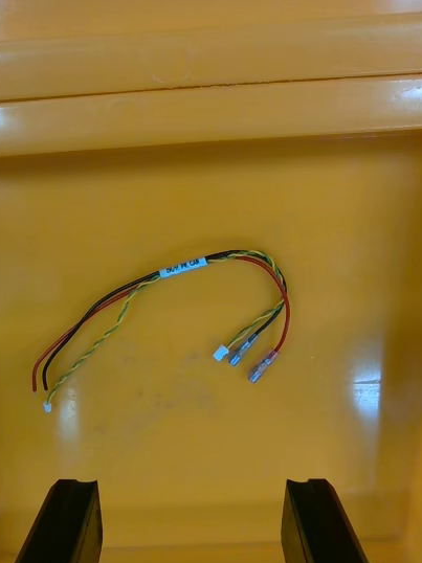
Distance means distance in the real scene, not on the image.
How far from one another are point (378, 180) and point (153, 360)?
0.481ft

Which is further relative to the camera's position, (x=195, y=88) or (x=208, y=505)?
(x=208, y=505)

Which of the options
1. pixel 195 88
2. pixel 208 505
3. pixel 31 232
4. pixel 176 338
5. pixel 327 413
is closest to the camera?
pixel 195 88

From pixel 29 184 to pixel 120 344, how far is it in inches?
3.68

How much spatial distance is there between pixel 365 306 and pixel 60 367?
170 mm

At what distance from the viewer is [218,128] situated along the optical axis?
4.93 inches

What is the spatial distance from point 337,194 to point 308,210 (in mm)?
15

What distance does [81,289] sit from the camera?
211 mm

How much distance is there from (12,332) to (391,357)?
0.688 ft

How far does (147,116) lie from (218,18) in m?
0.079

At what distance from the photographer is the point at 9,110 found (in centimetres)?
12.1

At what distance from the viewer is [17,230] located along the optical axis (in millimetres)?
198

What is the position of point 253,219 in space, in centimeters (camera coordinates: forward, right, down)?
(20.2, 2.1, -3.0)

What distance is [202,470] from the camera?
0.259m

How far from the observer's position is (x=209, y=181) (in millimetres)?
195

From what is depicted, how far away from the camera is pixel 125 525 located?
0.900 ft

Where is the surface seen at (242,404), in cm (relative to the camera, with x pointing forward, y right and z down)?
(24.2, 1.8, 7.2)

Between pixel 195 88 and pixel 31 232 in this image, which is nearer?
pixel 195 88

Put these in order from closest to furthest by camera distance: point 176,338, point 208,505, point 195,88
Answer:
point 195,88, point 176,338, point 208,505

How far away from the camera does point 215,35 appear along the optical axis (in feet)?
0.384

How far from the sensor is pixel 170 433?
247mm

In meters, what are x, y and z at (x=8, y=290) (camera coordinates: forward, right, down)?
(0.209, -0.105, 0.005)

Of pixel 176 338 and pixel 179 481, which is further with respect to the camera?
pixel 179 481
